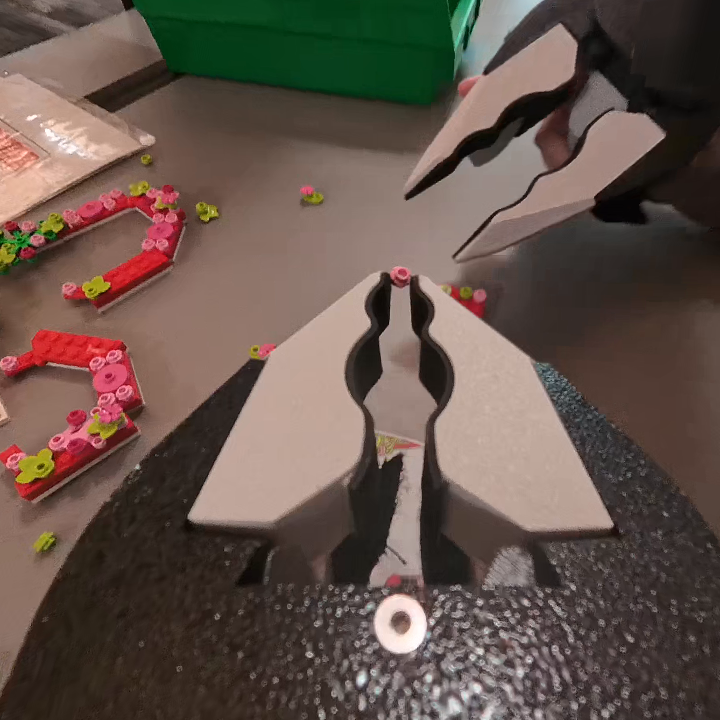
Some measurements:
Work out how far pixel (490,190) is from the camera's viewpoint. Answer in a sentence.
The z-distance from the camera to pixel (490,190) is 12.0 inches.
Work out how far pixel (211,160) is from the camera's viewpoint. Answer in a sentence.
The z-distance from the camera to pixel (211,160) is 13.6 inches.
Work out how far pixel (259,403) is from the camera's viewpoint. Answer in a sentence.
The z-distance from the camera to pixel (259,403) is 3.5 inches.
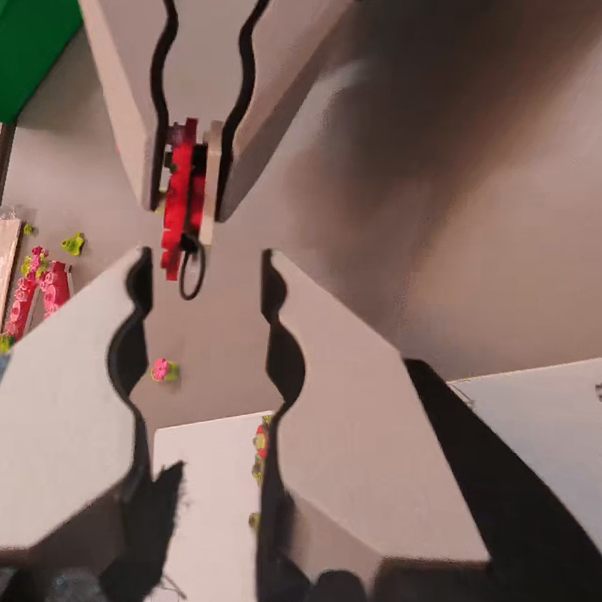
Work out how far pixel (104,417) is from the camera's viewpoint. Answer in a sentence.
The z-distance from the camera to pixel (104,417) is 3.0 inches.
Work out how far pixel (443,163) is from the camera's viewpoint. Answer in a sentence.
The z-distance from the camera to pixel (443,163) is 6.2 inches.
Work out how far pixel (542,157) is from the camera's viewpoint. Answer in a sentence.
The z-distance from the camera to pixel (542,157) is 5.5 inches.
